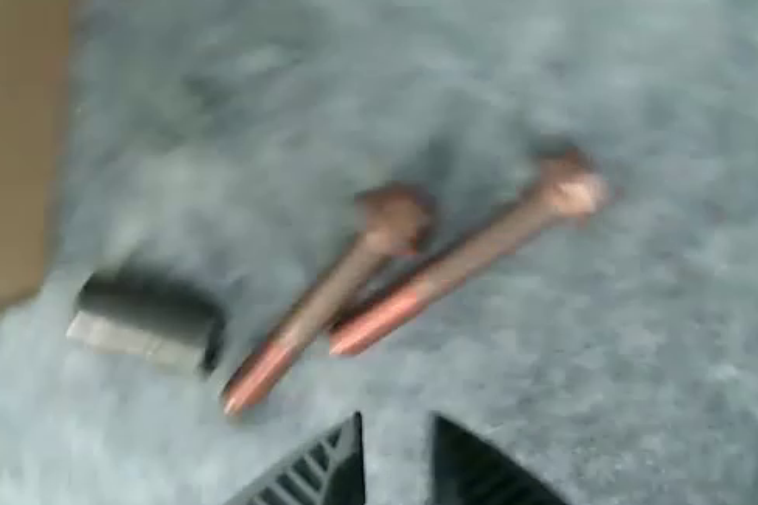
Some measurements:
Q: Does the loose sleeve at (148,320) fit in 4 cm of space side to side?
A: Yes.
